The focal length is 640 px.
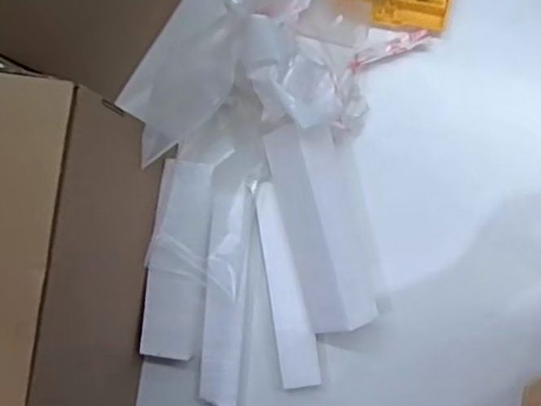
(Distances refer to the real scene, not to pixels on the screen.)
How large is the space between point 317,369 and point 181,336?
0.14m

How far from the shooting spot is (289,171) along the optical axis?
62.9 centimetres

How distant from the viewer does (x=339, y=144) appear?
0.65 metres

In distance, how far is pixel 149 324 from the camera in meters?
0.65

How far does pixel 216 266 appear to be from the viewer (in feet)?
2.17

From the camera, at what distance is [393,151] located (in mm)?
669

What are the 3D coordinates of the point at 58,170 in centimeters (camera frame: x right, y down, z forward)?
(-13.4, -2.0, 40.4)

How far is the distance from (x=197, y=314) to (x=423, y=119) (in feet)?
1.00

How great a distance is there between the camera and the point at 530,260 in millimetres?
656

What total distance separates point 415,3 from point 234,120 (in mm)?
206

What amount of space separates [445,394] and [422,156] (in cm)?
24.8

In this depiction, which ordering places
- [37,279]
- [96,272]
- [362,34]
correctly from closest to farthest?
[37,279] → [96,272] → [362,34]

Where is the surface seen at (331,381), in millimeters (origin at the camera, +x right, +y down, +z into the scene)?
(64, 189, 668)

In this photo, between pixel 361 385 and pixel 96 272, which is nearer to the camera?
pixel 96 272

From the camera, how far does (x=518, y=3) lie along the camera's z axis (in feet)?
2.16

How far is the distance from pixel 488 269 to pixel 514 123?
0.15 m

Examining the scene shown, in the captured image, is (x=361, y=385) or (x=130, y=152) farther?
(x=361, y=385)

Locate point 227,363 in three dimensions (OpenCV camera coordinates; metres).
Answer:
(-0.046, 0.170, 0.664)

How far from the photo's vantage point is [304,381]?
25.69 inches

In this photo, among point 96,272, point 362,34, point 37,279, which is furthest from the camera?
point 362,34

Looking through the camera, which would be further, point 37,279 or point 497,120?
point 497,120

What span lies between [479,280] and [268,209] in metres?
0.23

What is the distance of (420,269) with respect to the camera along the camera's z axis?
0.67 metres
